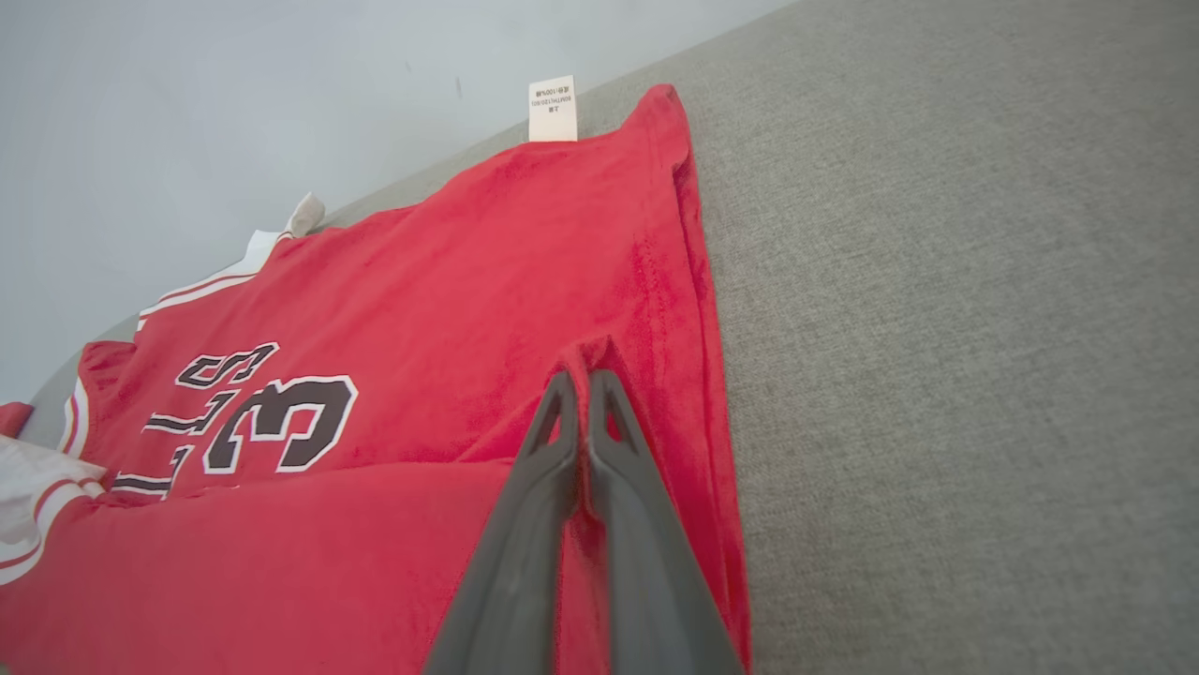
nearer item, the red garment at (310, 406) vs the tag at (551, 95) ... The red garment.
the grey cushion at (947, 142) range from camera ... 15 centimeters.
